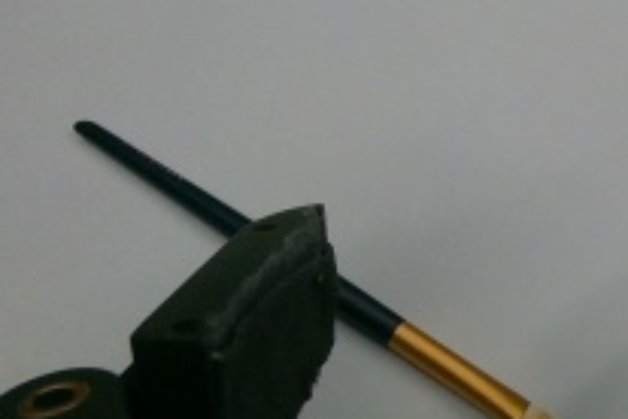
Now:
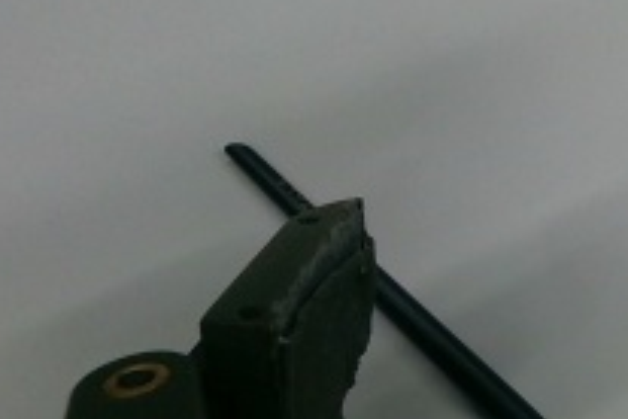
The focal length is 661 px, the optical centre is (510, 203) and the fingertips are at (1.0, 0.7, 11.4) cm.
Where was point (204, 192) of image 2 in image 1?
[56, 164]
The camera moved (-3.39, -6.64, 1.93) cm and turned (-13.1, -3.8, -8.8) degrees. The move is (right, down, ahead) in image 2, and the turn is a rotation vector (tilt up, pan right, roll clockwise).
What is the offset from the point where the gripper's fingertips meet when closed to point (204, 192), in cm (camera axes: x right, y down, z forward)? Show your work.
Match in image 1: (56, 164)
Lens distortion: small
Corrected for the turn = (56, 164) rotated by (13.1, 3.8, 8.8) degrees = (119, -55)
Shift in y = -55 - 192 = -247 px
Pixels from centre = -55 - 203 = -258 px
Depth = (focal length × move down - pixels from centre × move ahead) / shift = (661 × (-6.64) - (-258) × 1.93) / (-247) = (-4389.04 - (-497.94)) / (-247) = -3891.1 / (-247) = 15.8 cm
Right of the camera = (x - centre x) × depth / focal length = (204 - 510) × 15.8 / 661 = -7.3 cm
Down from the camera = (y - centre y) × depth / focal length = (192 - 203) × 15.8 / 661 = -0.3 cm
Offset = (right, down, depth) - fingertips = (-7.3, -0.3, 15.8) - (1.0, 0.7, 11.4) = (-8.3, -1.0, 4.4) cm
Would closing now pinch that exact spot? no
